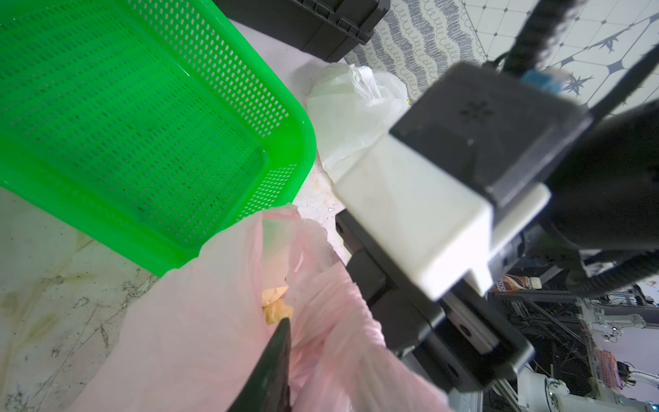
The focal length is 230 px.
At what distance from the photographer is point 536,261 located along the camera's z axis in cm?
15.4

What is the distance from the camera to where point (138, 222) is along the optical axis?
0.882 ft

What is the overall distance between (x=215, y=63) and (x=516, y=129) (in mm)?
378

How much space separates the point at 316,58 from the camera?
1.792 ft

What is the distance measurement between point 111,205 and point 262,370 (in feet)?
0.955

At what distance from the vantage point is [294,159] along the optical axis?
0.353m

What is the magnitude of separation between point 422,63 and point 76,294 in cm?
76.2

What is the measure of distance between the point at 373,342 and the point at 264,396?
37 mm

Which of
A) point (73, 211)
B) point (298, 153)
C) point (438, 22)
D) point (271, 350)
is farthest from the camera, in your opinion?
point (438, 22)

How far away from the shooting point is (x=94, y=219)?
181mm

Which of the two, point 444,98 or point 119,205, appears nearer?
point 444,98

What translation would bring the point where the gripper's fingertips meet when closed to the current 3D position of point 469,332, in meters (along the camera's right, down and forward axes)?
(0.066, 0.006, 0.010)

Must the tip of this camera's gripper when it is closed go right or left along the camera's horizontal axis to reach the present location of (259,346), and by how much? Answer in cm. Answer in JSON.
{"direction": "left", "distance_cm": 3.3}

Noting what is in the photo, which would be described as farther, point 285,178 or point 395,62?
point 395,62

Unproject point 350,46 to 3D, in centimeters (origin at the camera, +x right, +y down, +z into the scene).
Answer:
(5.9, -32.6, 52.2)

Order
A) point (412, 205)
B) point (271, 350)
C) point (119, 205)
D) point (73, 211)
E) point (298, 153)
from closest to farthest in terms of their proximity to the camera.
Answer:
point (412, 205) → point (271, 350) → point (73, 211) → point (119, 205) → point (298, 153)

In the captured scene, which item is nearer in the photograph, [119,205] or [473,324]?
[473,324]

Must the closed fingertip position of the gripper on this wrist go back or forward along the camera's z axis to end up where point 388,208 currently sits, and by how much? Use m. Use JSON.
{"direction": "back", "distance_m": 0.044}

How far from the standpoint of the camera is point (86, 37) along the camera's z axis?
0.274 metres

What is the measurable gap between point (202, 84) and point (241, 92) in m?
0.059

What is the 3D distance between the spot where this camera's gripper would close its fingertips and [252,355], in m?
0.047

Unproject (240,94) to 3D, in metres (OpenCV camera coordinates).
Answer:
(-0.126, -0.148, 0.346)

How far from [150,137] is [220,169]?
3.49 inches

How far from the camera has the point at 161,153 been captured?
0.979ft

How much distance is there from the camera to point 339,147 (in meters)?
0.431

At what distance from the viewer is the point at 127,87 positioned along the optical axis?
29.0cm

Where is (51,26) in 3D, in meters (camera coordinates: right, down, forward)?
(-0.304, -0.181, 0.256)
